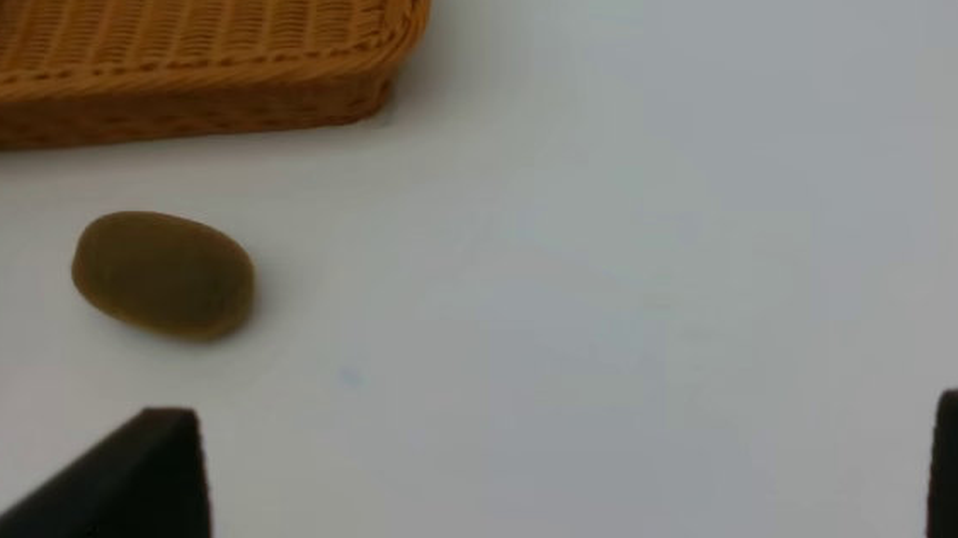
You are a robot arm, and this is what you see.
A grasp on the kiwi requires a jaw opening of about 2 in.
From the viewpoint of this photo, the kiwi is 17 in away.
